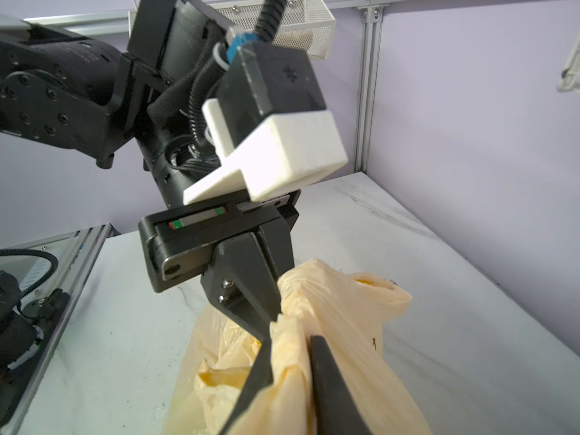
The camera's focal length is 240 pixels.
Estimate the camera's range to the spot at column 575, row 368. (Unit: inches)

12.1 in.

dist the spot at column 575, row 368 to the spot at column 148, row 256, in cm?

49.1 cm.

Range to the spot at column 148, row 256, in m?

0.123 m.

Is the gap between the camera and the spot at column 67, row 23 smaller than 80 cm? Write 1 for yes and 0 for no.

1

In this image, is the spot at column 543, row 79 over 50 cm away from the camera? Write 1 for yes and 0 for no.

0

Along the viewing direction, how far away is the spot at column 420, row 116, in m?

0.498 m.

